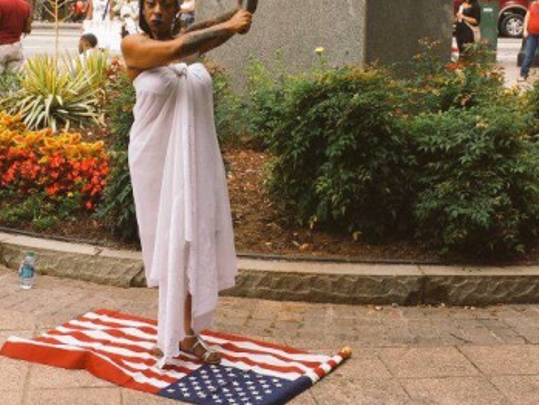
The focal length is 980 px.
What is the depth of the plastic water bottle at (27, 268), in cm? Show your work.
Edges: (26, 253), (26, 289)
True size ≈ 22.4 cm
Size in the image = 289 − 253 = 36 px
Depth = focal length × true size / size in the image = 980 × 22.4 / 36 = 609.8 cm
